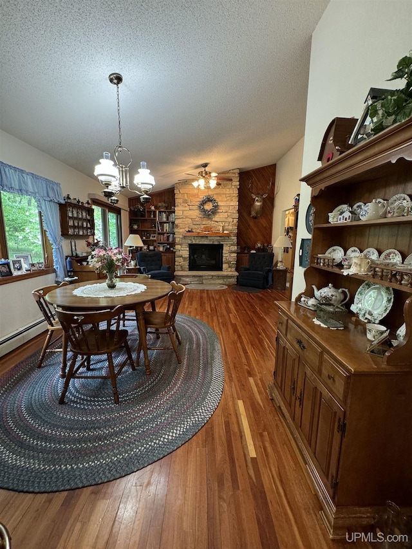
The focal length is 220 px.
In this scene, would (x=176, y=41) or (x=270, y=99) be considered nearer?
(x=176, y=41)

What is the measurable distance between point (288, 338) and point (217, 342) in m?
1.43

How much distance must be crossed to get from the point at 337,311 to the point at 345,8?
6.95 feet

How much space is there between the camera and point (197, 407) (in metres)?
1.78

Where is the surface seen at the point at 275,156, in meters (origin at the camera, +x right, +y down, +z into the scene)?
(1.75, -3.00, 5.63)

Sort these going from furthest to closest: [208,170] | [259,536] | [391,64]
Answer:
[208,170]
[391,64]
[259,536]

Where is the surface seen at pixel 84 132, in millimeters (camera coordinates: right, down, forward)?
(-1577, -1839, 2875)

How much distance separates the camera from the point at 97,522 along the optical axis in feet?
3.48

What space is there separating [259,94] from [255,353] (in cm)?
318

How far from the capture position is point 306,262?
2.09 meters

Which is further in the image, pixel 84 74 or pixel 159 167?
pixel 159 167

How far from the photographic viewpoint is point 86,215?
4.25 meters

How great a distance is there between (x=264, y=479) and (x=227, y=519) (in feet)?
0.95

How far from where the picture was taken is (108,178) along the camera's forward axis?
2.06 metres

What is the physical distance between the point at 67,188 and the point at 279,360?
422 centimetres

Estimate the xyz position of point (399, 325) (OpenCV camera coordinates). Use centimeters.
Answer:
(101, 27, 117)

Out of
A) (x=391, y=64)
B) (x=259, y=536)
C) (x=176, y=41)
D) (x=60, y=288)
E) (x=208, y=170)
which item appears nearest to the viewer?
(x=259, y=536)

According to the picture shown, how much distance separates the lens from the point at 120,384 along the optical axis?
6.81 ft

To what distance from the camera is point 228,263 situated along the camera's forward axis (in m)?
6.65

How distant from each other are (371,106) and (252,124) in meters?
3.03

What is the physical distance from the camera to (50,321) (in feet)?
7.51

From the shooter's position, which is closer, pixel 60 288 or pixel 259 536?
pixel 259 536

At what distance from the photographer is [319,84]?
195 centimetres
